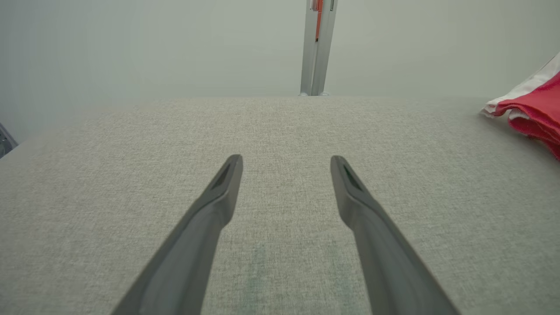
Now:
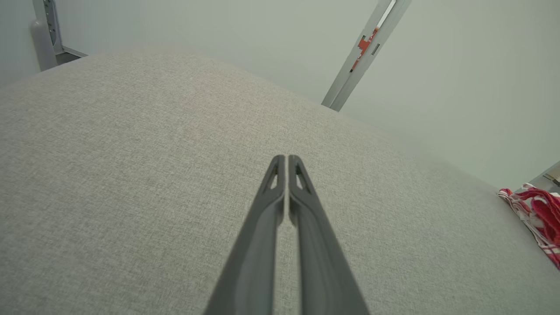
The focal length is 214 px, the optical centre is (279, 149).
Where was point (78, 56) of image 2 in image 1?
hidden
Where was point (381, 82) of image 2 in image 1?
[356, 35]
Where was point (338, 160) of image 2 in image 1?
[329, 175]
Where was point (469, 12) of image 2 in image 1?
out of view
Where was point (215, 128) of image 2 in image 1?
[127, 213]
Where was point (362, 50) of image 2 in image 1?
[318, 11]
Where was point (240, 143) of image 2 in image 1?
[166, 222]
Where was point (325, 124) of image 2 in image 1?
[298, 123]
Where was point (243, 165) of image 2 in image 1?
hidden
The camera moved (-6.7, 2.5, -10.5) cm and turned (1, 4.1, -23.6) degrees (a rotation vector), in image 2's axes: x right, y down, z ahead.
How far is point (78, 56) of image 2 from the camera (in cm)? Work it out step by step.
Match in image 1: hidden, so can't triangulate
Depth by eye ≈ 77.5 cm
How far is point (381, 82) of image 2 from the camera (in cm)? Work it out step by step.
Match in image 1: (356, 35)
Lens distortion: small
Corrected for the turn = (356, 35) rotated by (-1, -4.1, 23.6) degrees = (376, 79)
Shift in x = 376 − 381 = -5 px, too small to triangulate
Depth by eye ≈ 71.9 cm
